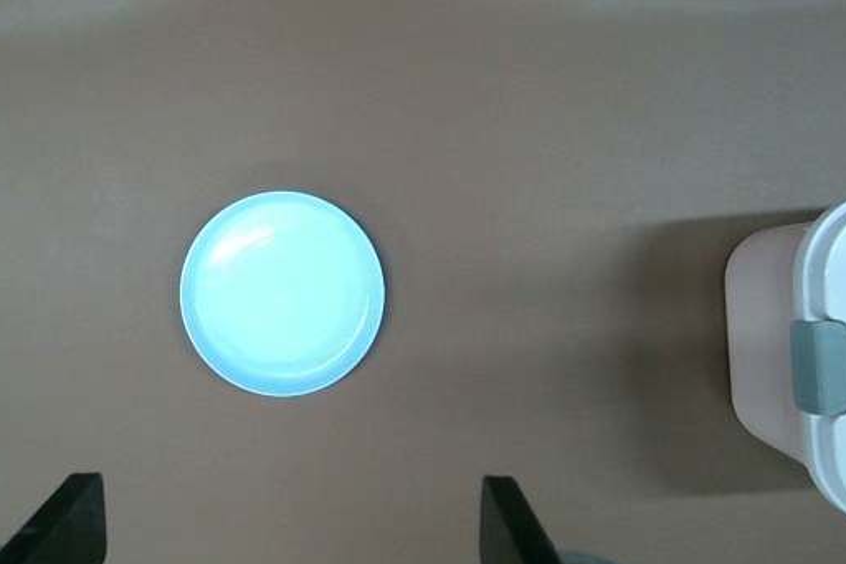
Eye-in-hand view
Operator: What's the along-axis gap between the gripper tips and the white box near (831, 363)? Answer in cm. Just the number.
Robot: 26.7
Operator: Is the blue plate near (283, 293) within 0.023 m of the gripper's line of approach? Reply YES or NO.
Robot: NO.
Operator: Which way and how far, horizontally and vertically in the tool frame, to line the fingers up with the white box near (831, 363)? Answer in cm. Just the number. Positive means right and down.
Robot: [35.0, 2.4]
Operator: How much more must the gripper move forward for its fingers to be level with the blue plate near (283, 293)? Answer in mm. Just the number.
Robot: 430
